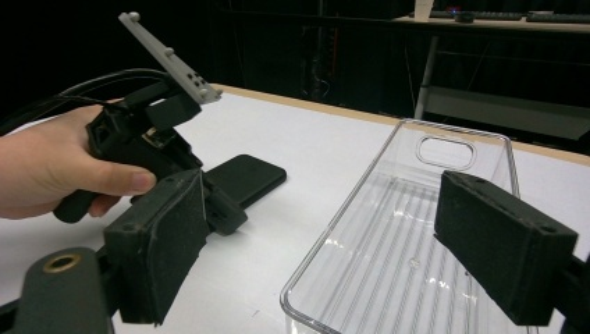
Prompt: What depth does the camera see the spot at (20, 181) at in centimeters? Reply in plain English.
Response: I'd estimate 19.5 cm.

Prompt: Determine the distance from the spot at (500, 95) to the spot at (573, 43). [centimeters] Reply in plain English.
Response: My estimate is 89.7 cm.

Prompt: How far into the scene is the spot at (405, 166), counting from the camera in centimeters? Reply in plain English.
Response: 34.1 cm, roughly.

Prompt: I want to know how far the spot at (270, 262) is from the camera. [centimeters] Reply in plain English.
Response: The camera is 24.7 cm from the spot at (270, 262).

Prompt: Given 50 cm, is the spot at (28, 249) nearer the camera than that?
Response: yes

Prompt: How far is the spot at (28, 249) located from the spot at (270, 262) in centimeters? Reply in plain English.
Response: About 20.9 cm.

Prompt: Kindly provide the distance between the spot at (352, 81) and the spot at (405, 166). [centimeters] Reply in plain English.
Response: Just about 173.9 cm.

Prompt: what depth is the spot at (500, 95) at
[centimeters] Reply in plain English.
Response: Approximately 165.6 cm.

